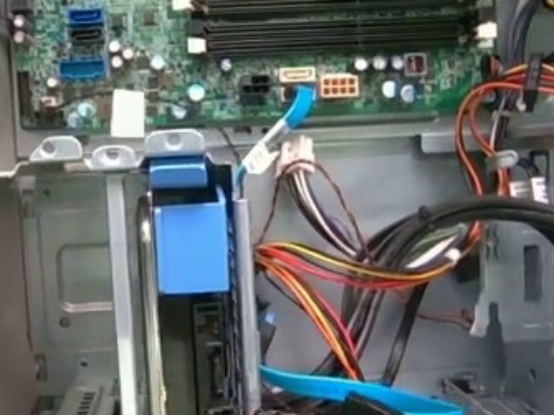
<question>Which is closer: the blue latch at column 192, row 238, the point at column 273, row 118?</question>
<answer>The blue latch at column 192, row 238.</answer>
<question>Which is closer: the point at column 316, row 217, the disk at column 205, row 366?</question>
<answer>The disk at column 205, row 366.</answer>
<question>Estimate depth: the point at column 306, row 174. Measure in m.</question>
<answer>Roughly 0.333 m.</answer>
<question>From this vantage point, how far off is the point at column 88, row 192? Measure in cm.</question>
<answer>Roughly 33.5 cm.</answer>
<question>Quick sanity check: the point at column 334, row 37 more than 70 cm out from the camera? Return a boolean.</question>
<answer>False</answer>
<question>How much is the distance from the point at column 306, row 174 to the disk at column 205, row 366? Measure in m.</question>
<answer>Roughly 0.154 m.</answer>
